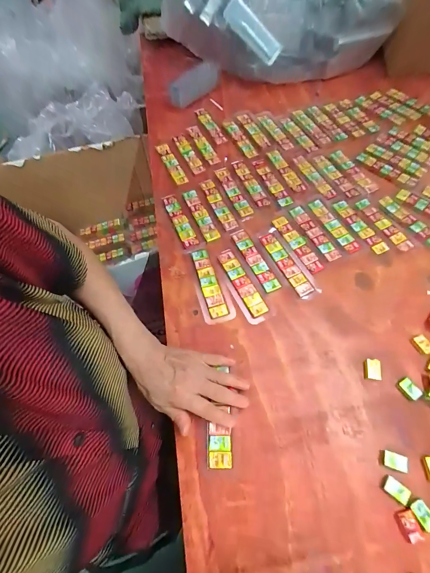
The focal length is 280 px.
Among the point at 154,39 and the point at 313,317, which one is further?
the point at 154,39

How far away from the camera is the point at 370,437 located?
13.51 inches

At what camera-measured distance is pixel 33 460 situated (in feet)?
0.724

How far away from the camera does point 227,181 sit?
534 millimetres

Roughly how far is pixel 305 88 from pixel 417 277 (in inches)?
21.44

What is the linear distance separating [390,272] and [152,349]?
1.240 feet

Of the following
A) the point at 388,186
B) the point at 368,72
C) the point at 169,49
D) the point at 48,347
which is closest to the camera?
the point at 48,347

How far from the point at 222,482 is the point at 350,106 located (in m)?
0.751

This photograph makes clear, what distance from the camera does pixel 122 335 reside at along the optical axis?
1.191 ft

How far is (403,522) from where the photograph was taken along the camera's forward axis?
0.989 feet

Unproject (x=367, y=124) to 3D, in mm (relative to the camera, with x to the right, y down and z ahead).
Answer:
(322, -342, 599)

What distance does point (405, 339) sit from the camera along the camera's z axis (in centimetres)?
40.2

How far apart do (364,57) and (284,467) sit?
86.6 cm

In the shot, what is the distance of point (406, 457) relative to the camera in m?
0.330

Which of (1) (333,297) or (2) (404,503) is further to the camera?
(1) (333,297)

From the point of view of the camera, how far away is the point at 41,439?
238 millimetres

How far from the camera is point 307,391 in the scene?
0.370 m

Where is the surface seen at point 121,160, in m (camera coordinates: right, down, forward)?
(-0.260, -0.349, 0.787)

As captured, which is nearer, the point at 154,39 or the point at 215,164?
the point at 215,164

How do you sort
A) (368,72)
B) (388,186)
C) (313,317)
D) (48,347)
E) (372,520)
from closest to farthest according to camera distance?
(48,347) < (372,520) < (313,317) < (388,186) < (368,72)

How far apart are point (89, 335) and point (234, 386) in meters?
0.182

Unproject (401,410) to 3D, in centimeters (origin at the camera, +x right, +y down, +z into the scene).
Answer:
(23.4, 15.6, 35.5)

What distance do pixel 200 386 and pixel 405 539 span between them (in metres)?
0.265
